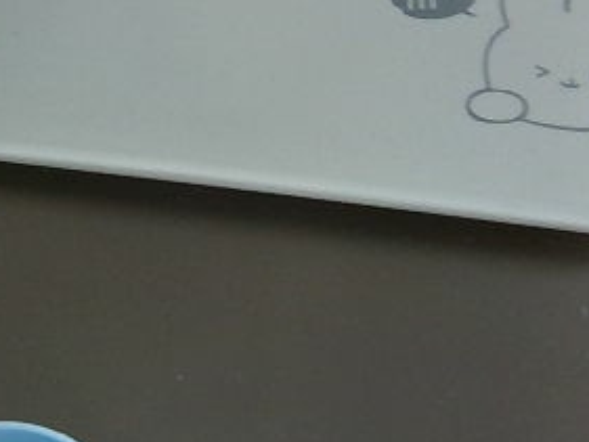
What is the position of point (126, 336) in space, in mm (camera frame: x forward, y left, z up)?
(322, 56, -38)

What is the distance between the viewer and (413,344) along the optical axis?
0.317 m

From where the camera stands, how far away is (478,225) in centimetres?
32.4

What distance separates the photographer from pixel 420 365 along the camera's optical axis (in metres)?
0.315

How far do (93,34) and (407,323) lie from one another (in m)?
0.151

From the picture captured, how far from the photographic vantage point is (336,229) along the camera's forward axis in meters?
0.326

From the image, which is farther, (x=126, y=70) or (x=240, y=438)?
(x=126, y=70)

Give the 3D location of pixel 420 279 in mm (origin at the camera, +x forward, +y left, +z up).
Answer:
(321, -40, -19)

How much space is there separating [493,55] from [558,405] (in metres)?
0.115

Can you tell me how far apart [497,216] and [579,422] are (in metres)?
0.066

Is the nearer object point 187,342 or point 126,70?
point 187,342

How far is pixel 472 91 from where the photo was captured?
1.094ft

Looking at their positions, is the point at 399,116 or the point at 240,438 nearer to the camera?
the point at 240,438

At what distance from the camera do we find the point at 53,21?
0.348 metres

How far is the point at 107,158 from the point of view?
0.332 m

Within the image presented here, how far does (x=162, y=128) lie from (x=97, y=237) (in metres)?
0.044

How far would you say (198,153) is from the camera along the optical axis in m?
0.334

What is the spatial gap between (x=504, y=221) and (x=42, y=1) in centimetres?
18.2

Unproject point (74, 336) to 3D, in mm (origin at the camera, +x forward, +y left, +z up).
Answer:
(322, 74, -39)

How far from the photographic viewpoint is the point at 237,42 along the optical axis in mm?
342

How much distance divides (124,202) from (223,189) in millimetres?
35
